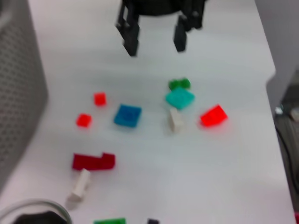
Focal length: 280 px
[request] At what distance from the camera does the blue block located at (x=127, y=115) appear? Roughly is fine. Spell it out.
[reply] thirty-nine centimetres
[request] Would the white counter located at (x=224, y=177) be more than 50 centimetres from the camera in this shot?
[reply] no
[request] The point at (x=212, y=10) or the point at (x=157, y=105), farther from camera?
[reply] the point at (x=212, y=10)
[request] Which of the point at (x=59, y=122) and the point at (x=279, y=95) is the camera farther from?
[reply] the point at (x=279, y=95)
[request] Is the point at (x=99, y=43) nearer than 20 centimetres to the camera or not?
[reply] no
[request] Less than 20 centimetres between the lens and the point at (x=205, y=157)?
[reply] no
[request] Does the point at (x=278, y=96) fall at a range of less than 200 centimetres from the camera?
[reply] yes
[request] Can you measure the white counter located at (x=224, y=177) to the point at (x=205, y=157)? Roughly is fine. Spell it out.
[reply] three centimetres
